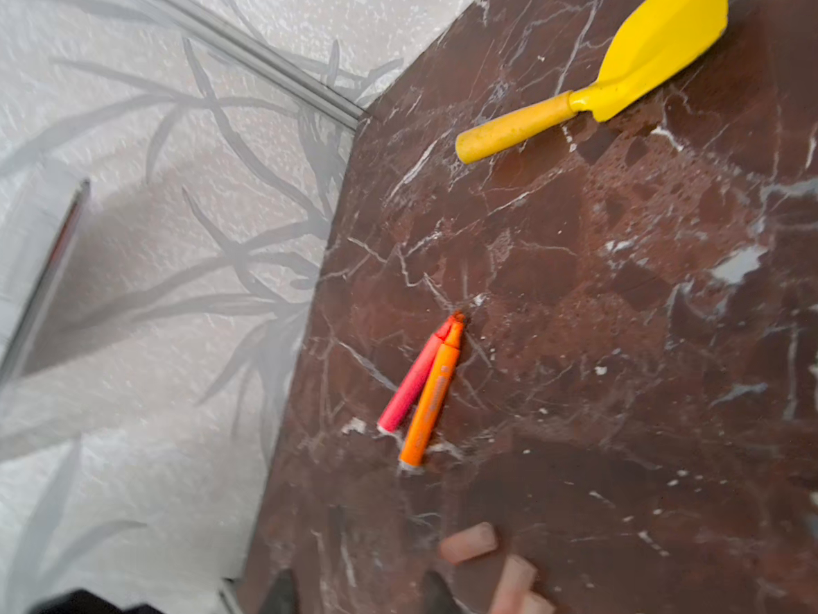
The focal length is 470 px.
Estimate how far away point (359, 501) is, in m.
0.438
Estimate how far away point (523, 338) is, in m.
0.321
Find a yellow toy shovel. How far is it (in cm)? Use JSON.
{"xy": [671, 30], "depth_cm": 27.3}
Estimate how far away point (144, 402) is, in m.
0.654
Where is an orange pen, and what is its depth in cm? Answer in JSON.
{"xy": [445, 365], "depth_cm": 37.1}
